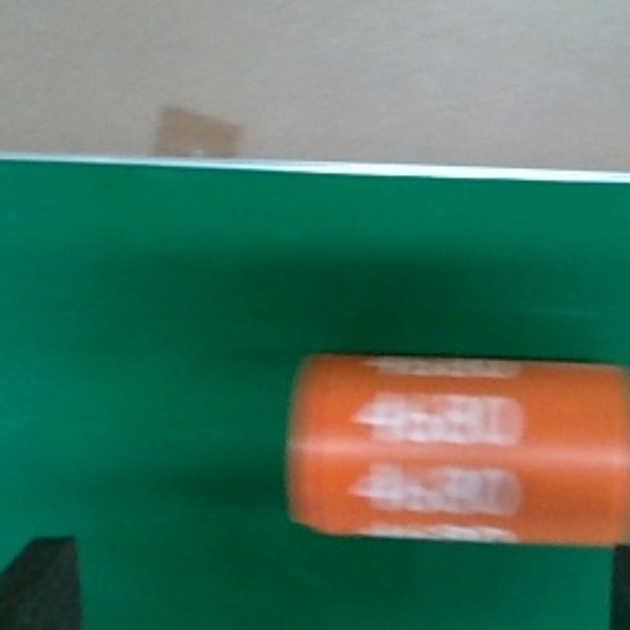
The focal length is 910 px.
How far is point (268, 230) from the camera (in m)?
0.244
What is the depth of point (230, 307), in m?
0.247
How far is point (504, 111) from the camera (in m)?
0.306
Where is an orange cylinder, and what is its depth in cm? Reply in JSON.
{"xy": [483, 450], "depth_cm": 19.5}
